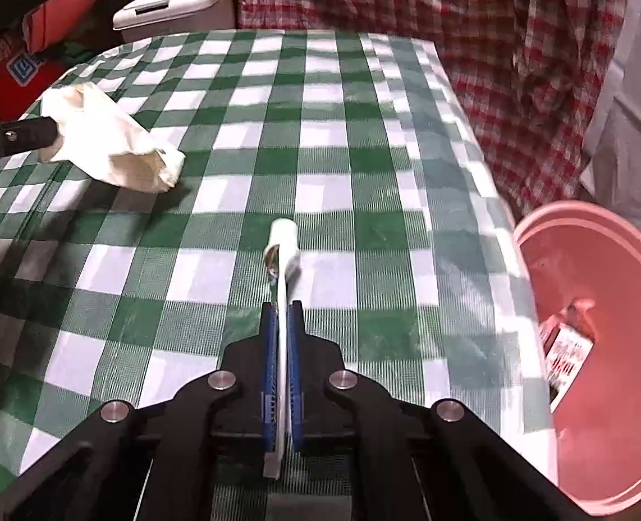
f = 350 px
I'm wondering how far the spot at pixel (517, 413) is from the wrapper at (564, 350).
Roughly 0.249 meters.
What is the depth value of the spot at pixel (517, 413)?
Roughly 0.125 meters.
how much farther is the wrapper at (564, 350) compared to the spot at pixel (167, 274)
Roughly 0.129 meters.
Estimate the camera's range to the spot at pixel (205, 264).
Roughly 0.171 meters.
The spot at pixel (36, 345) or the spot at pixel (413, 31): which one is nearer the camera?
The spot at pixel (36, 345).
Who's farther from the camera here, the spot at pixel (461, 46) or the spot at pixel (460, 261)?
The spot at pixel (461, 46).
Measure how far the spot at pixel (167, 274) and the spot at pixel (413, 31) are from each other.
Roughly 0.603 meters.
